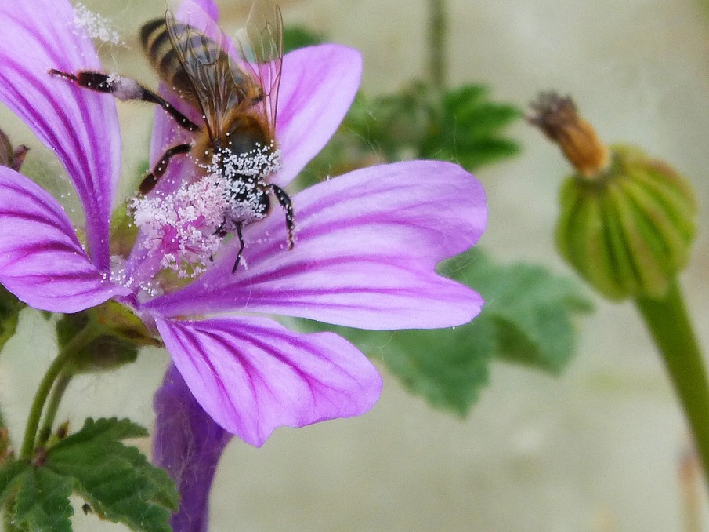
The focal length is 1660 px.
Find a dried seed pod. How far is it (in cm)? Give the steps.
Position in the image: (616, 208)
Edges: (548, 93), (665, 292)
Size in pixels = √((665 - 548)² + (292 - 93)²) = 231 px
Real size ≈ 1.4 cm
Distance from the camera = focal length · real size / size in pixels = 1660 · 1.4 / 231 = 10.1 cm
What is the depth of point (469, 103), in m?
0.120
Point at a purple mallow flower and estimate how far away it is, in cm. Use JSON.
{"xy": [208, 305], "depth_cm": 8.3}
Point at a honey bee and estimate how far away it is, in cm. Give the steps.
Position in the image: (217, 103)
Edges: (171, 1), (289, 248)
Size in pixels = √((289 - 171)² + (248 - 1)²) = 274 px
Real size ≈ 1.4 cm
Distance from the camera = focal length · real size / size in pixels = 1660 · 1.4 / 274 = 8.5 cm
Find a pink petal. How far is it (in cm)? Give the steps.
Position in the image: (353, 254)
Edges: (146, 305), (486, 218)
Size in pixels = √((486 - 146)² + (305 - 218)²) = 351 px
Real size ≈ 1.7 cm
Distance from the camera = focal length · real size / size in pixels = 1660 · 1.7 / 351 = 8.0 cm
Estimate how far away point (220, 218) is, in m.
0.083
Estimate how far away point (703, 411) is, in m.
0.109
